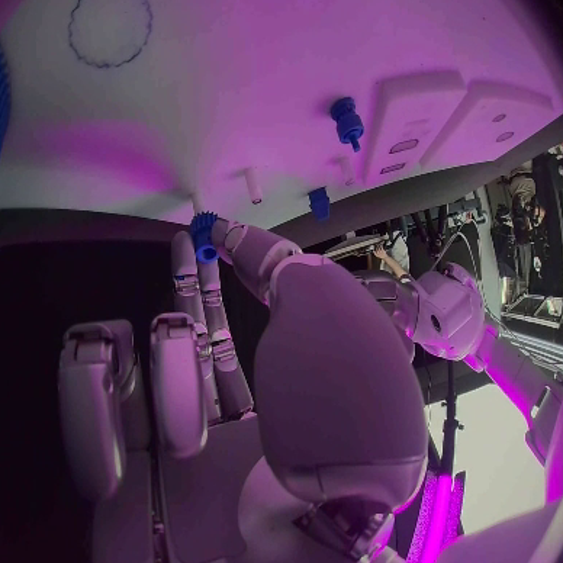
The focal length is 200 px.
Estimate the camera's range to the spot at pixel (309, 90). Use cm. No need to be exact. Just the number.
8

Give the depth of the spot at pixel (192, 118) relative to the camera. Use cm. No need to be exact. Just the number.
7

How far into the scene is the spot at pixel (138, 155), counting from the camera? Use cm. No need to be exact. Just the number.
7

